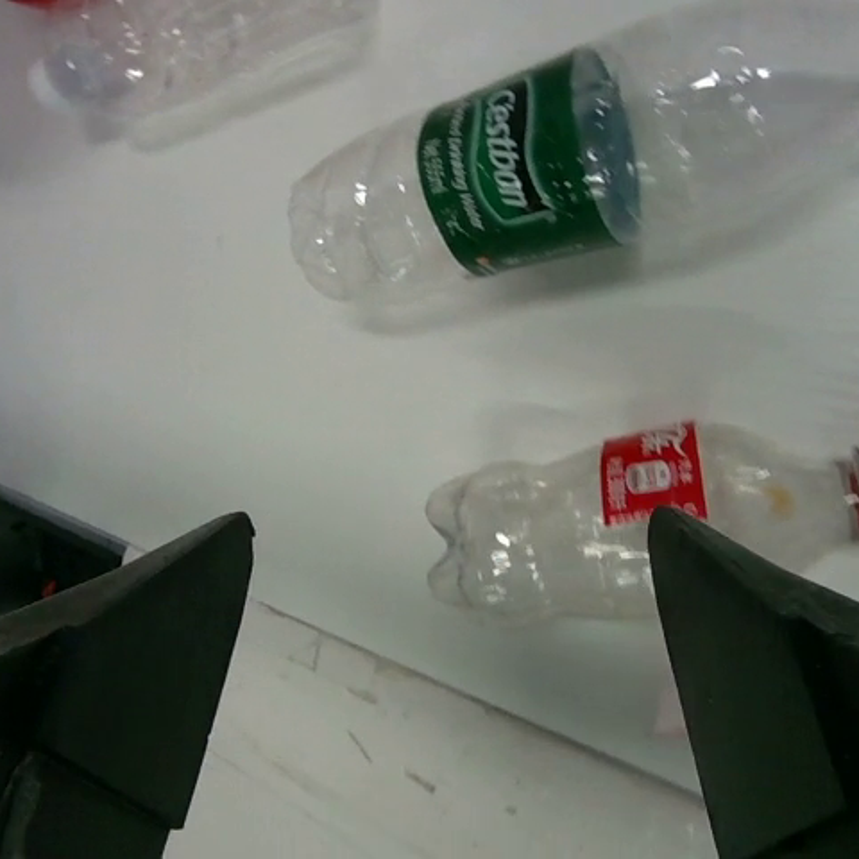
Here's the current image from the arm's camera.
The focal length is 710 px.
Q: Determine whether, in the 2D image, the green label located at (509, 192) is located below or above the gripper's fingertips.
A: Above.
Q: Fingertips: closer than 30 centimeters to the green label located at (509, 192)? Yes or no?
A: Yes.
